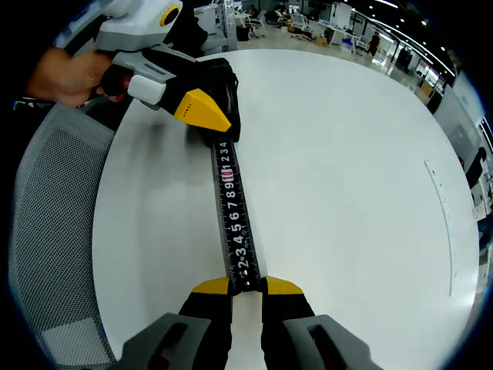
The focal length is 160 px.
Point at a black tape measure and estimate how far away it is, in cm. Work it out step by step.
Pixel: (239, 247)
Edges: (219, 217), (247, 212)
Size in the image = sqrt((247 - 219)^2 + (217 - 212)^2) = 28 px
Physical size: about 2.1 cm
Distance = focal length * physical size / size in the image = 160 * 2.1 / 28 = 12.0 cm
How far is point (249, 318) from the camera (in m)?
0.112
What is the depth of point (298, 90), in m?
0.212
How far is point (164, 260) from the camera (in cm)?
13.3
